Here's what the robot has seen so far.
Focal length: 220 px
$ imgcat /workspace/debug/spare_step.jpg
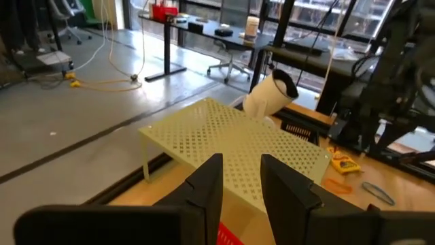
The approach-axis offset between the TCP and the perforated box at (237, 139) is 29 cm.
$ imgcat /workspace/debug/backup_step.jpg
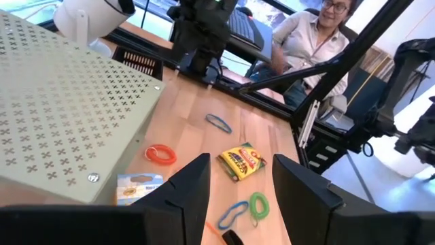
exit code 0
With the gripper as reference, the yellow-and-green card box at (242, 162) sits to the right.
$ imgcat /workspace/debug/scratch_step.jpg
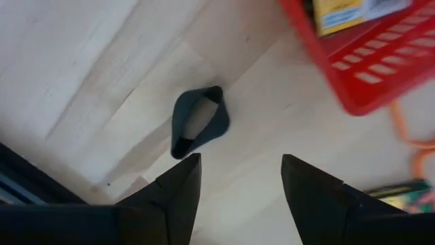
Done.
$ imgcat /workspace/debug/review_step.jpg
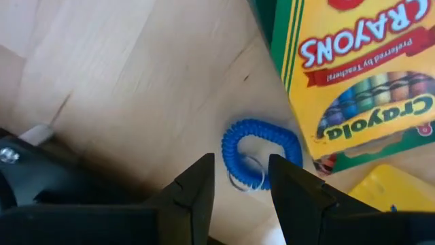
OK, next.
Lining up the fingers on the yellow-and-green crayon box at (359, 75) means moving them 6 cm to the right and 4 cm up.
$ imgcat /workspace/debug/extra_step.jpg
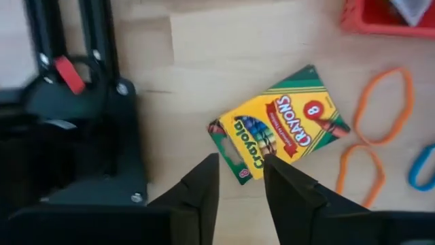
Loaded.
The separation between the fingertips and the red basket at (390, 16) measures 18 cm.
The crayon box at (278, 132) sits 11 cm from the gripper's fingertips.
